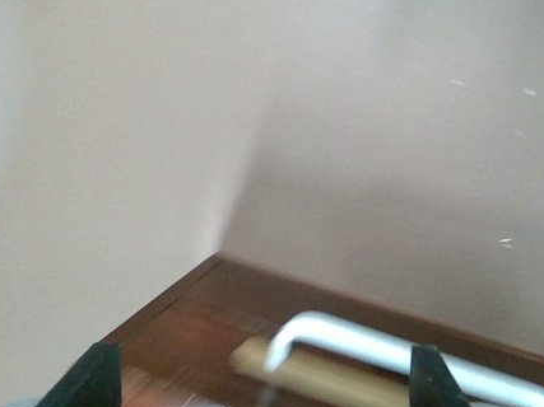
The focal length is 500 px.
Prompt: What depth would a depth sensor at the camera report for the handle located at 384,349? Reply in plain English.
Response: Looks like 27.2cm.

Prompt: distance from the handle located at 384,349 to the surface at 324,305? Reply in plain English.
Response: Looks like 12.9cm.

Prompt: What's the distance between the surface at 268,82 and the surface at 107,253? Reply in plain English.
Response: I get 22.7cm.

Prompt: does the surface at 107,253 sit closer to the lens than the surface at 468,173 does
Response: No.

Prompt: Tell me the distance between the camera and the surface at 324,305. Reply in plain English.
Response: Approximately 40.0cm.

